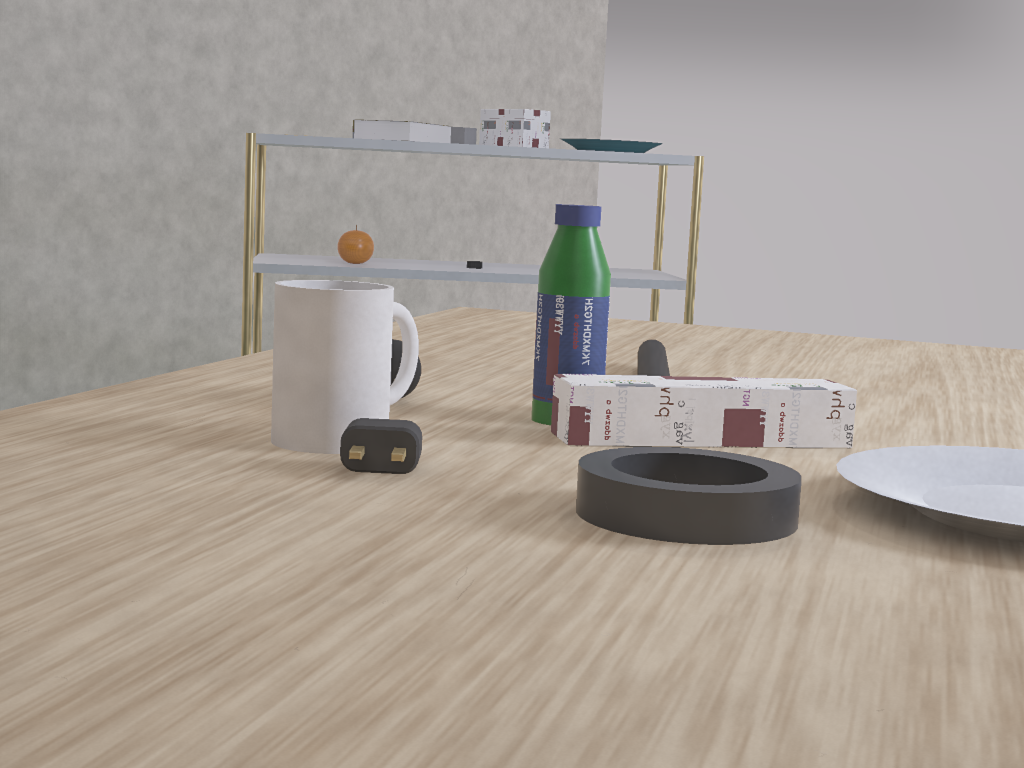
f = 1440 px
what is distance of the bottle near (570, 305) to the camera
(Unit: millimetres) No need to be exact.
926 mm.
depth of the charger near (381, 446)
(Unit: millimetres) No need to be exact.
763 mm.
Tell me the distance between the camera and the mug near (335, 360). (Unit: millimetres) No need to be exact.
804 mm.
Where along the depth axis is the box near (702, 412), counting from the camera? (Unit: millimetres) No need to be exact.
884 mm.
Farther one, pixel (224, 382) or pixel (113, 213)?
Pixel (113, 213).
between pixel (871, 369) and pixel (297, 465) which is further from camera
Pixel (871, 369).
Could you work out the distance between the box near (702, 412) and pixel (871, 369)? (Unit: millimetres) No need to be exact.
490 mm.
Is pixel (865, 416) nearer the camera than pixel (660, 737), or is it the reverse?
Pixel (660, 737).
